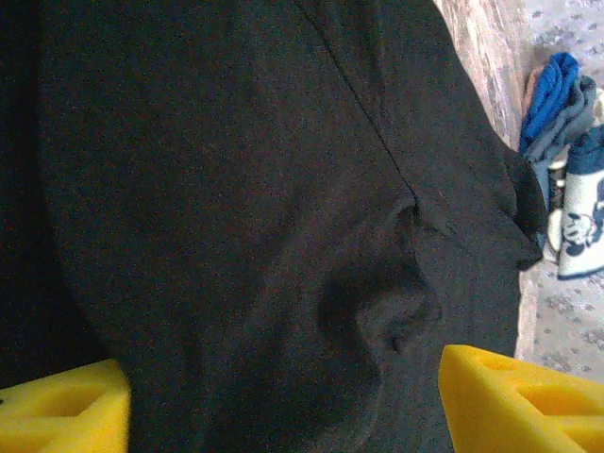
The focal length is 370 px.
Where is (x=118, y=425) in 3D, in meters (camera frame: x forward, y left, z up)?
(0.063, 0.033, -0.034)

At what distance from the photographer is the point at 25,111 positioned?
0.083m

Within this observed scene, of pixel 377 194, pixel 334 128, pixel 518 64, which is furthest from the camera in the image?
pixel 518 64

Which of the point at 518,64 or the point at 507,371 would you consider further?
the point at 518,64

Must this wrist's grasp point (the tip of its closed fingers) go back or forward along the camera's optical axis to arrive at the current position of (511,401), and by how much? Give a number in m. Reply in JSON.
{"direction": "back", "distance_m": 0.029}

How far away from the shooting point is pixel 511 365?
7.7 centimetres

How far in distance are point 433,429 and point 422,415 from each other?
33mm

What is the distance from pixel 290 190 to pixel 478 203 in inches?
10.25

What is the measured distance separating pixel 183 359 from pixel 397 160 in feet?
0.533

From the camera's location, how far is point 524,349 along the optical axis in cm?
61.4

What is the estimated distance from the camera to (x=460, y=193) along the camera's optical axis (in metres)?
0.305

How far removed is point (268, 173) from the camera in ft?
0.429

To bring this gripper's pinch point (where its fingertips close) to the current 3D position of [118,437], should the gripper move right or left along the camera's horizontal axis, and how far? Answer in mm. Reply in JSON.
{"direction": "left", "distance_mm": 34}

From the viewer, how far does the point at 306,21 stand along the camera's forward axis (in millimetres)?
150

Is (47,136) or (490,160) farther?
(490,160)

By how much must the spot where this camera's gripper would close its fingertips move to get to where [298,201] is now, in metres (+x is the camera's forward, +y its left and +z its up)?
(0.052, 0.004, 0.045)

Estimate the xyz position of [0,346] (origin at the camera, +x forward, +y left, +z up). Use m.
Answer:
(0.082, 0.069, -0.027)

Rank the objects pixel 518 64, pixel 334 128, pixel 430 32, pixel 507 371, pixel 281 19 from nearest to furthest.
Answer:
pixel 507 371, pixel 281 19, pixel 334 128, pixel 430 32, pixel 518 64

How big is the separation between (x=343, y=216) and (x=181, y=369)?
0.336ft

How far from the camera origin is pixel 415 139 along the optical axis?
9.15 inches

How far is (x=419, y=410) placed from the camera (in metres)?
0.271

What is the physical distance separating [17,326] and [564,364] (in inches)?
34.21

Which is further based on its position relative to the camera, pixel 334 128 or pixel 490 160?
pixel 490 160

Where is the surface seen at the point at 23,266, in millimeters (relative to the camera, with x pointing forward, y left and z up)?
(84, 65, -9)

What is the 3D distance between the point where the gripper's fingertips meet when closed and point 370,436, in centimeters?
15.3

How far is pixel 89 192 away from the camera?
86 mm

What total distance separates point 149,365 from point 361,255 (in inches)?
4.78
